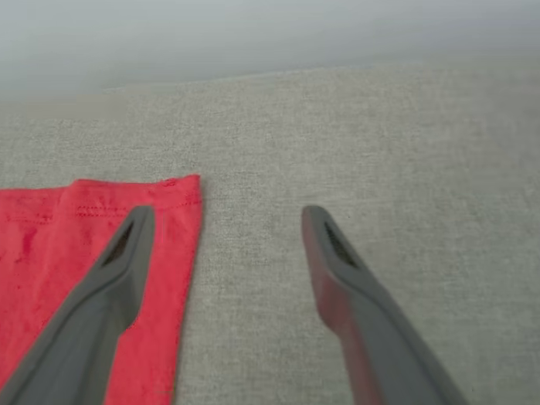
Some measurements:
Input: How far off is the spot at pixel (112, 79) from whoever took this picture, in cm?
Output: 45.4 centimeters
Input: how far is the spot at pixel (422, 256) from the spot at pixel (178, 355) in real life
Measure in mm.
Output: 135 millimeters
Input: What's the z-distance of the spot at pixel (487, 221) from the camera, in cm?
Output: 21.1 centimeters
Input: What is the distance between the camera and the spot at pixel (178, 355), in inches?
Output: 7.4 inches
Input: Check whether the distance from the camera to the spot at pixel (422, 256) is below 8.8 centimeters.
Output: no
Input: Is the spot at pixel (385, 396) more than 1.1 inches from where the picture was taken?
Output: yes
